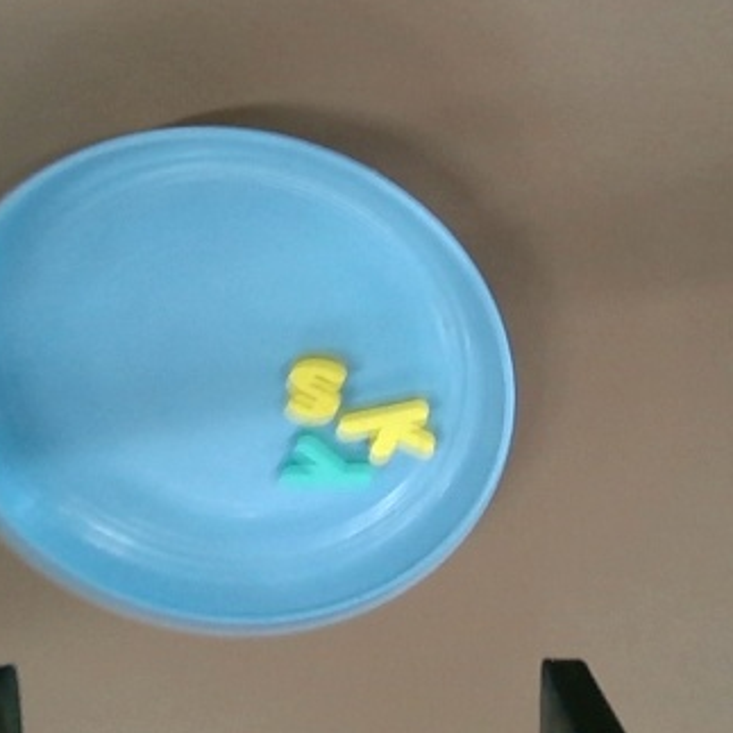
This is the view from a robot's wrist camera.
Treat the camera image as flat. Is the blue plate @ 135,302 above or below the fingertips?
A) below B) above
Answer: B
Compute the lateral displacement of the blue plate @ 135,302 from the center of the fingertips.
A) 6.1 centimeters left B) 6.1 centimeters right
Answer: A
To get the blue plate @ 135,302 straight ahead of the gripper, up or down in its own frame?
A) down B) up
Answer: B
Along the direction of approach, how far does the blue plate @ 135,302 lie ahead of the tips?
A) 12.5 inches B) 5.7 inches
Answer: B
